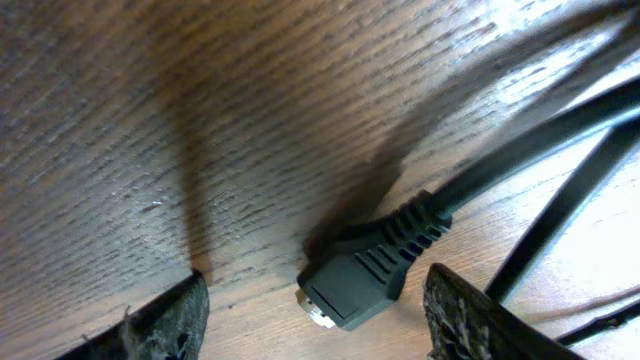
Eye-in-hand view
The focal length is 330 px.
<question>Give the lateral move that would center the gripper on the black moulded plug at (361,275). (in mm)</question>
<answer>Centering the tool tip on the black moulded plug at (361,275) calls for a sideways translation of 12 mm right.</answer>
